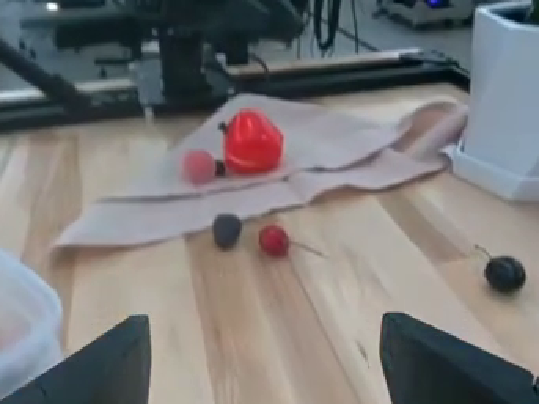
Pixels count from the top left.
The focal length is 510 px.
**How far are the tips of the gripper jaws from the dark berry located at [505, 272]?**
~29.5 centimeters.

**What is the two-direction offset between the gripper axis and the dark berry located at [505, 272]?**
Right: 18.2 centimeters / down: 8.2 centimeters.

